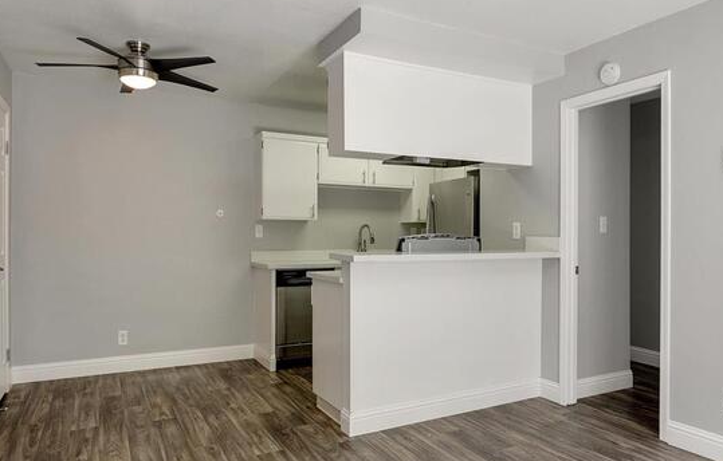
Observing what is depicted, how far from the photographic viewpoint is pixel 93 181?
4.63 meters

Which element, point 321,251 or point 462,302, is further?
point 321,251

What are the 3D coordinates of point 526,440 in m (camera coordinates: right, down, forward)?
(0.95, 1.21, 3.04)

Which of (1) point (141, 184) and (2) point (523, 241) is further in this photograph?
(1) point (141, 184)

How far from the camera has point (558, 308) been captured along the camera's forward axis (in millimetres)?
3719

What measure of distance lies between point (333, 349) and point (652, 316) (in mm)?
3230

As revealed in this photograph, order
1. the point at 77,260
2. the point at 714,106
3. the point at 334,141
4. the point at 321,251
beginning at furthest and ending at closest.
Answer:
1. the point at 321,251
2. the point at 77,260
3. the point at 334,141
4. the point at 714,106

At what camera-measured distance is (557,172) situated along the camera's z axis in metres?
3.70

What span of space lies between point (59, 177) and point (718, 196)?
4687 mm

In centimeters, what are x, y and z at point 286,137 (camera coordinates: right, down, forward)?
(-70, -88, 511)

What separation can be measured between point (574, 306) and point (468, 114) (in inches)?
60.4

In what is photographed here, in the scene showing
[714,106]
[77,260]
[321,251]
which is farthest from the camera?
[321,251]

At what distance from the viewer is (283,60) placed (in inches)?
155

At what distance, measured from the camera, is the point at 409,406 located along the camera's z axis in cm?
332

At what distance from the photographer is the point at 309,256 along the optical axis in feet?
17.8

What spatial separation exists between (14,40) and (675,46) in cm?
411

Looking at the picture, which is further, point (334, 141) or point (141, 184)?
point (141, 184)

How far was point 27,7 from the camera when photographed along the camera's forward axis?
10.2 feet

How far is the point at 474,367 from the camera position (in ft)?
11.8

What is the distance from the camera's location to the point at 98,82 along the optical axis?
15.1 ft

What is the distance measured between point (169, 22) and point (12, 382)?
3.08m

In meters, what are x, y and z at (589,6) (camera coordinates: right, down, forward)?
(1.25, -1.23, 2.90)

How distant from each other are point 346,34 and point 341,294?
1543mm
